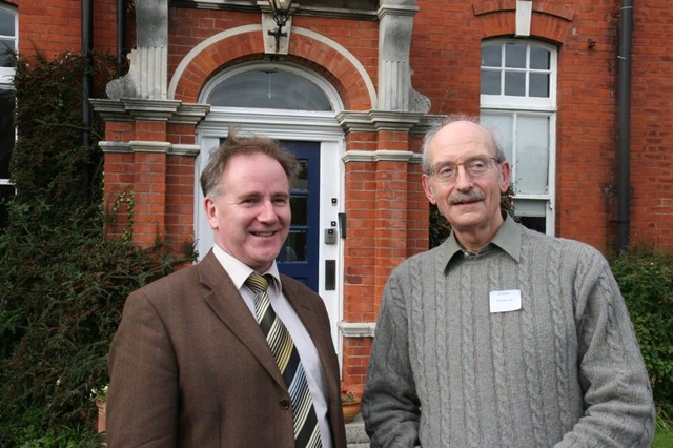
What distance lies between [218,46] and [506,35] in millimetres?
3090

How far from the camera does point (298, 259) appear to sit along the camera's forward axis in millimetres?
5625

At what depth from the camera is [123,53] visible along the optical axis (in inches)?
218

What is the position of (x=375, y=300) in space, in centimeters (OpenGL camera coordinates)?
(35, -68, -538)

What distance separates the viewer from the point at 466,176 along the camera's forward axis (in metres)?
2.03

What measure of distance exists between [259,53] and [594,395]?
14.1 feet

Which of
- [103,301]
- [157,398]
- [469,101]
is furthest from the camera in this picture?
[469,101]

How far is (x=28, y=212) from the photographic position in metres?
5.35

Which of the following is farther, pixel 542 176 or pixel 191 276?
pixel 542 176

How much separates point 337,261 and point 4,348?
2.96 meters

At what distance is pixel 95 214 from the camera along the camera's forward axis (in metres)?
5.35

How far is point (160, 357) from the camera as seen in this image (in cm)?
164

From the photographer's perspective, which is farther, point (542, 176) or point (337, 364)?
point (542, 176)

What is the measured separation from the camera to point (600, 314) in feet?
6.00

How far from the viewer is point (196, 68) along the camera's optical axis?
517cm

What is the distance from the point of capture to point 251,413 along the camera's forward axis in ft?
5.59

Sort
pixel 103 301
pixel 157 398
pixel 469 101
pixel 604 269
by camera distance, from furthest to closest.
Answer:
pixel 469 101, pixel 103 301, pixel 604 269, pixel 157 398

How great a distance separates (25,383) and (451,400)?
3917mm

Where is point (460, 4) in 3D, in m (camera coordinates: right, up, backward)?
(1.27, 2.26, -6.18)

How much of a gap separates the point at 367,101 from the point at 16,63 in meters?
3.22

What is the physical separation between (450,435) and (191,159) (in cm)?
383

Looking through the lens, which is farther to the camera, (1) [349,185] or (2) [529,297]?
(1) [349,185]

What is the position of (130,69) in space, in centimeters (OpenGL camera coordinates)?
(-172, 129, -502)
